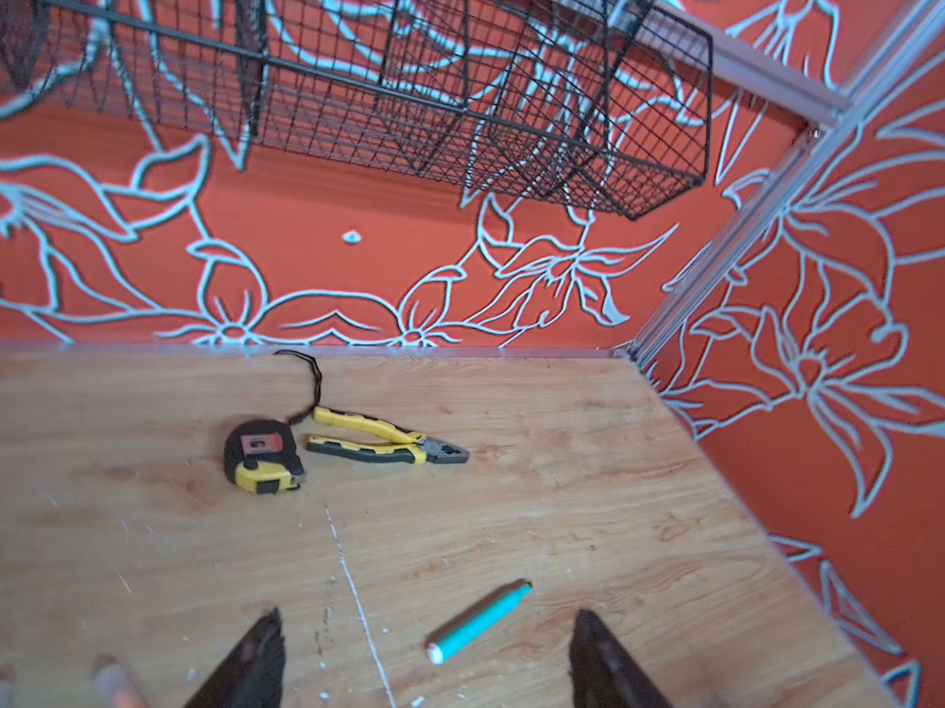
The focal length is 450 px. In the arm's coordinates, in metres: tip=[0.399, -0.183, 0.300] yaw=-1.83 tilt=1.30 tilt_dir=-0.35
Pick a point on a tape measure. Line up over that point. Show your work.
Tape measure: at (263, 457)
Going straight down, the gripper lands: below the picture
Gap right in the picture: about -0.062 m
Gap up in the picture: about 0.215 m
Picture right, in the arm's axes = (cos(yaw), sin(yaw)) = (cos(-1.83), sin(-1.83)) = (-0.256, -0.967)
Picture up, in the arm's axes = (-sin(yaw), cos(yaw)) = (0.967, -0.256)
Move = gap right * picture right + gap up * picture up = -0.062 * (-0.256, -0.967) + 0.215 * (0.967, -0.256) = (0.224, 0.005) m
Goal = tip + move = (0.399, -0.183) + (0.224, 0.005) = (0.623, -0.178) m
Distance to move = sqrt(0.224^2 + 0.005^2) = 0.224 m
Lined up before moving (within 0.02 m)? 0.224 >= 0.02, so no
